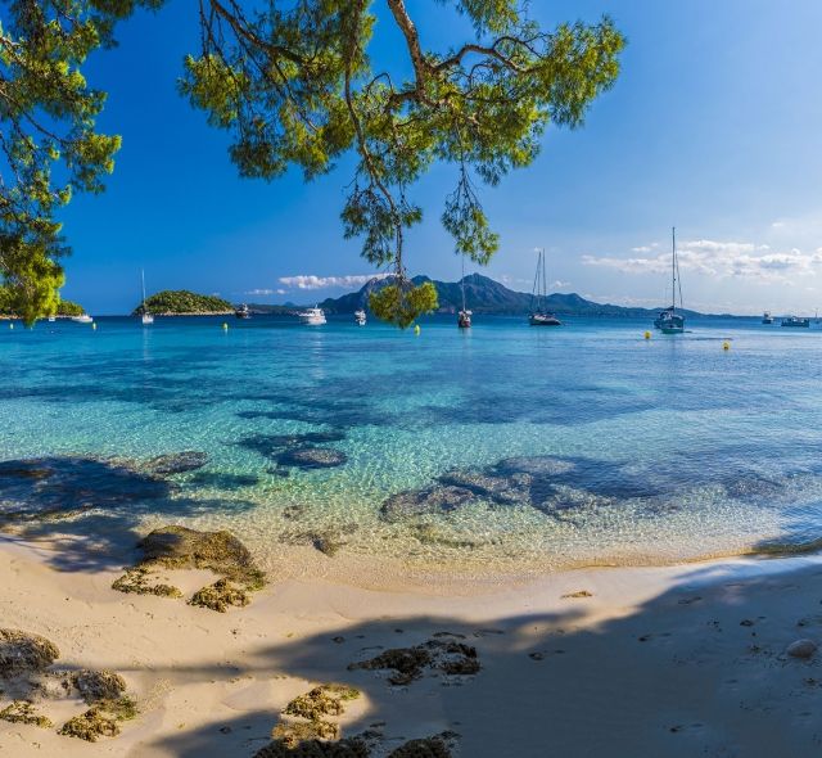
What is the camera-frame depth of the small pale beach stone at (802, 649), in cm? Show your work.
Opposite edges: (786, 649), (817, 649)
True size parallel to the image plane: about 24.6 cm
Size in the image = 817 - 786 = 31 px
Focal length: about 560 px
Depth = focal length * true size / size in the image = 560 * 24.6 / 31 = 444.4 cm
